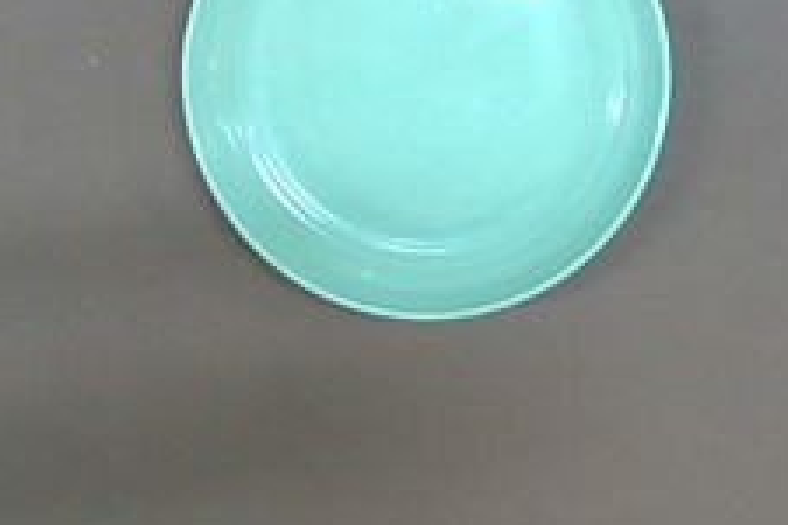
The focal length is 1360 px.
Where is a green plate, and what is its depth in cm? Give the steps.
Pixel: (429, 71)
Opposite edges: (180, 77), (674, 77)
Size in pixels = 674 − 180 = 494 px
Real size ≈ 20.1 cm
Distance = focal length × real size / size in pixels = 1360 × 20.1 / 494 = 55.3 cm
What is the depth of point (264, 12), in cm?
56.3
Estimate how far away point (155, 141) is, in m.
0.577
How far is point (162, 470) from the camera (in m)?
0.594
